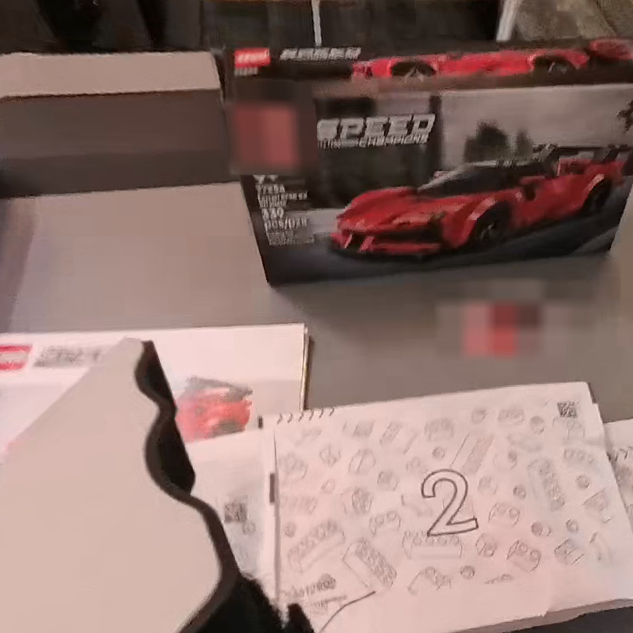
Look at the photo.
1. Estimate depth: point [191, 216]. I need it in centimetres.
52.5 centimetres
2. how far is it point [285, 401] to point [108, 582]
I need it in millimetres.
327 millimetres
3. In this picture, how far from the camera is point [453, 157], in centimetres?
38.9 centimetres
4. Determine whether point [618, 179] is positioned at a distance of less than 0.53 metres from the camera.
yes
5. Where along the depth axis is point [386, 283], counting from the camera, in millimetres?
462 millimetres
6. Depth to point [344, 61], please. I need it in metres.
0.382 metres
